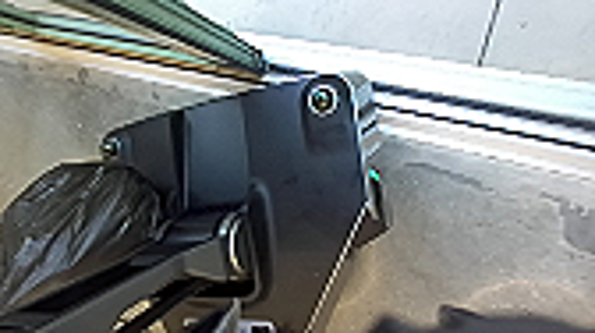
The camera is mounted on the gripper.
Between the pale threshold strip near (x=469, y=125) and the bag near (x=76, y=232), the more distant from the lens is the pale threshold strip.
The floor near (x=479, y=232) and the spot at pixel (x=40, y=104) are 1.485m apart.
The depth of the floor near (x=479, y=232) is 0.738m.
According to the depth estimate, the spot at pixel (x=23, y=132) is 1.229m from the camera.
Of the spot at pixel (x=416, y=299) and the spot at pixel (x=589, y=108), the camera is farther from the spot at pixel (x=416, y=299).
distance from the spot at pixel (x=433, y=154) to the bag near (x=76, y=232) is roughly 0.732m
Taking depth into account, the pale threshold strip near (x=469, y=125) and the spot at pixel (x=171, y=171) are 0.673m apart.
